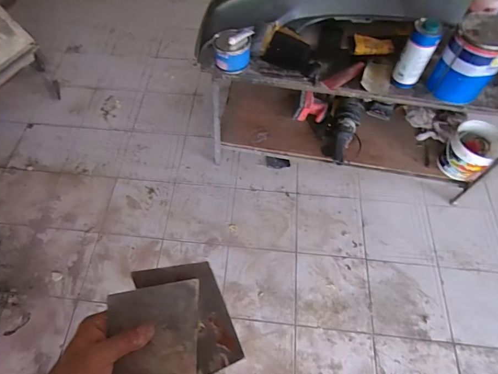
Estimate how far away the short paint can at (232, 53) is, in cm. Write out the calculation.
Edges: (232, 29), (232, 74)
Actual span ≈ 15.5 cm
Apparent span = 74 - 29 = 45 px
Focal length ≈ 340 px
Depth = focal length · actual span / apparent span = 340 · 15.5 / 45 = 117.1 cm
